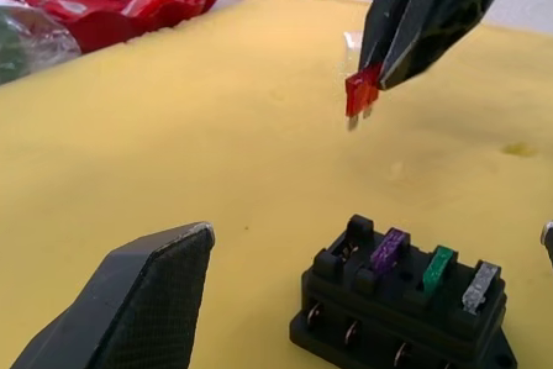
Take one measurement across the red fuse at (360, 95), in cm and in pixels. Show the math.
Physical size ~ 1.0 cm
Opposite edges: (346, 94), (377, 97)
Size in pixels = sqrt((377 - 346)**2 + (97 - 94)**2) = 31 px
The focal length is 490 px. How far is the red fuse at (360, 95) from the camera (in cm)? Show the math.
Distance from the camera = focal length * physical size / size in pixels = 490 * 1.0 / 31 = 15.8 cm
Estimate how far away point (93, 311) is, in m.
0.066
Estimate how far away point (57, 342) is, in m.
0.062
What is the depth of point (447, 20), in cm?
15.0
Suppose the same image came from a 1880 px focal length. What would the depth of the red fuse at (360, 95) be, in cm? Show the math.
Distance from the camera = focal length * physical size / size in pixels = 1880 * 1.0 / 31 = 60.6 cm
